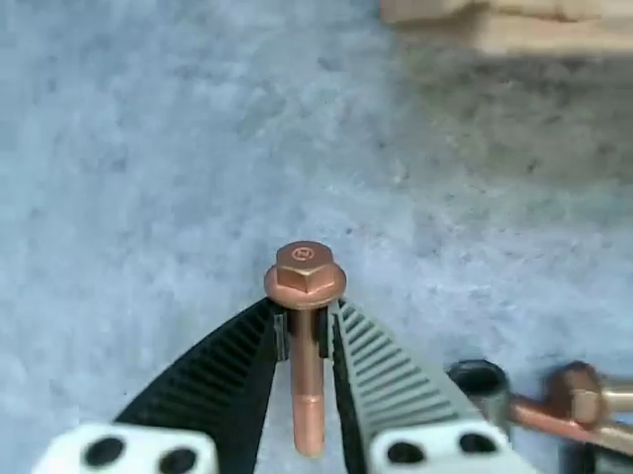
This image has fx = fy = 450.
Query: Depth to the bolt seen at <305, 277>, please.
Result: 107 mm
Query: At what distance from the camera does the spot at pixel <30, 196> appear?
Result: 119 mm
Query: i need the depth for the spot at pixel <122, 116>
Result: 111 mm
